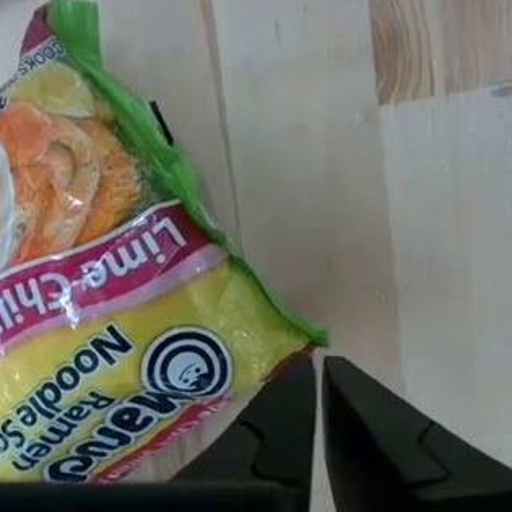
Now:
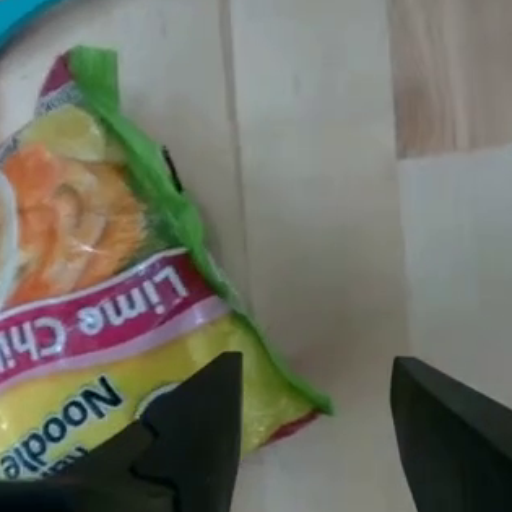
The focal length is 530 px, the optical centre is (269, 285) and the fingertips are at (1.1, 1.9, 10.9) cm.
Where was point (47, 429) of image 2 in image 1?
[61, 378]
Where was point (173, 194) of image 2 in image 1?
[163, 146]
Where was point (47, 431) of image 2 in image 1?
[61, 379]
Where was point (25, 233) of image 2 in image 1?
[20, 191]
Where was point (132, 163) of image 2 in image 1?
[121, 117]
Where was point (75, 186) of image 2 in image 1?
[67, 142]
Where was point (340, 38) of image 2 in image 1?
out of view
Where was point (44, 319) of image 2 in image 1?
[48, 274]
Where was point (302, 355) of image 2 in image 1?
[296, 291]
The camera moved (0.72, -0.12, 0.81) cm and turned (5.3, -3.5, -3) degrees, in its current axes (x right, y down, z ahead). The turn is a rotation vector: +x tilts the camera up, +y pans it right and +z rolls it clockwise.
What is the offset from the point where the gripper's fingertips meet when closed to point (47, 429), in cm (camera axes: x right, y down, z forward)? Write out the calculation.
In image 1: (61, 378)
Lens distortion: small
With the camera's turn undone = (61, 378) rotated by (-5.3, 3.5, 3) degrees = (88, 417)
Disparity in x = 88 − 47 = 41 px
Pixels from centre = 88 − 269 = -181 px
Depth = (focal length × move right − pixels from centre × move ahead) / disparity = (530 × 0.72 − (-181) × 0.81) / 41 = (381.6 − (-146.61)) / 41 = 528.21 / 41 = 12.9 cm
Right of the camera = (x − centre x) × depth / focal length = (47 − 269) × 12.9 / 530 = -5.4 cm
Down from the camera = (y − centre y) × depth / focal length = (429 − 285) × 12.9 / 530 = 3.5 cm
Offset = (right, down, depth) − fingertips = (-5.4, 3.5, 12.9) − (1.1, 1.9, 10.9) = (-6.5, 1.6, 2.0) cm
Would the fingertips close on that exact spot? no
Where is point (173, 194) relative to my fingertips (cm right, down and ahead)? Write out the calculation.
In image 1: (163, 146)
Lens distortion: small
With the camera's turn undone = (163, 146) rotated by (-5.3, 3.5, 3) degrees = (204, 194)
Disparity in x = 204 − 173 = 31 px
Pixels from centre = 204 − 269 = -65 px
Depth = (focal length × move right − pixels from centre × move ahead) / disparity = (530 × 0.72 − (-65) × 0.81) / 31 = (381.6 − (-52.65)) / 31 = 434.25 / 31 = 14.0 cm
Right of the camera = (x − centre x) × depth / focal length = (173 − 269) × 14.0 / 530 = -2.5 cm
Down from the camera = (y − centre y) × depth / focal length = (194 − 285) × 14.0 / 530 = -2.4 cm
Offset = (right, down, depth) − fingertips = (-2.5, -2.4, 14.0) − (1.1, 1.9, 10.9) = (-3.6, -4.3, 3.1) cm
Would the fingertips close on that exact spot? no
